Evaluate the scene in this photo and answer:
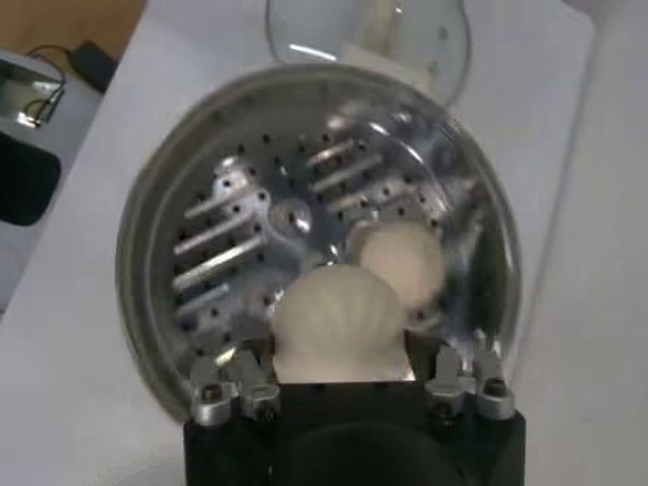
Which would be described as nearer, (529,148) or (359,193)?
(359,193)

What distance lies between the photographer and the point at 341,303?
0.782 ft

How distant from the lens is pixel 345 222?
371mm

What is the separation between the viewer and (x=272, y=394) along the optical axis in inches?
6.17

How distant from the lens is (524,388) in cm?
55.0

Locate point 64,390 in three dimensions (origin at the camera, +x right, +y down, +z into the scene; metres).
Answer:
(-0.279, 0.158, 0.464)

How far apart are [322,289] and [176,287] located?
151 millimetres

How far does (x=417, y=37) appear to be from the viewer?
60.7cm

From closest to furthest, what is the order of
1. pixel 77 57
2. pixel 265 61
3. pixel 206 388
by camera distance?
pixel 206 388
pixel 265 61
pixel 77 57

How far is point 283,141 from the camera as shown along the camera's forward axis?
1.173ft

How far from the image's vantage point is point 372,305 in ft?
0.783

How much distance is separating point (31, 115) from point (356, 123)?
1.027 metres

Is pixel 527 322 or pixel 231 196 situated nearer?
pixel 231 196

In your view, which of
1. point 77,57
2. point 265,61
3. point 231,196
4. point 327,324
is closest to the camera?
point 327,324

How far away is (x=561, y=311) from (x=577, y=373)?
0.084 meters

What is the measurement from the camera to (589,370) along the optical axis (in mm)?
568

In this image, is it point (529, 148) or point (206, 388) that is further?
point (529, 148)

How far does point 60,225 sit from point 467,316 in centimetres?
43.9

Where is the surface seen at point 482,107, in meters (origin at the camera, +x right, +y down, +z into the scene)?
(0.223, -0.190, 0.610)

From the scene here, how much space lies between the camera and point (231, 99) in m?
0.320

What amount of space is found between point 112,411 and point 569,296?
0.585 meters

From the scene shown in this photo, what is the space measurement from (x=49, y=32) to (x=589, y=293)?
4.747ft

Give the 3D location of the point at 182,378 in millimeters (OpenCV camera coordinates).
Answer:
(-102, 98, 314)
